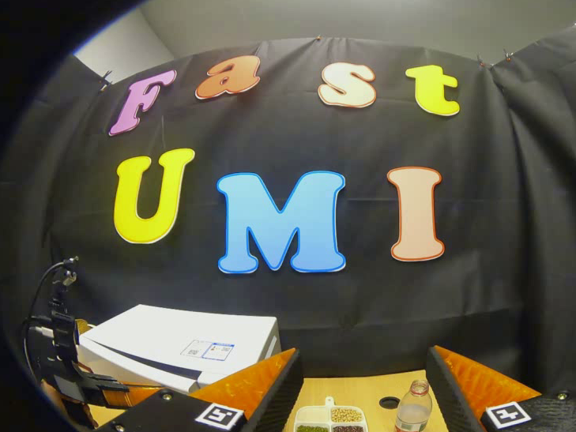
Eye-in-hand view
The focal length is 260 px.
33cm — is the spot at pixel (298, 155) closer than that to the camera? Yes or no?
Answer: no
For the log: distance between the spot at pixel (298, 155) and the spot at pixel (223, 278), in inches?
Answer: 16.3in
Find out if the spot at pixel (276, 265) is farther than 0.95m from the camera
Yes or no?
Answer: no
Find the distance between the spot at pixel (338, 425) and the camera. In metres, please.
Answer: 0.351m
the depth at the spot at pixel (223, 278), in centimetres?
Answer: 64.2cm
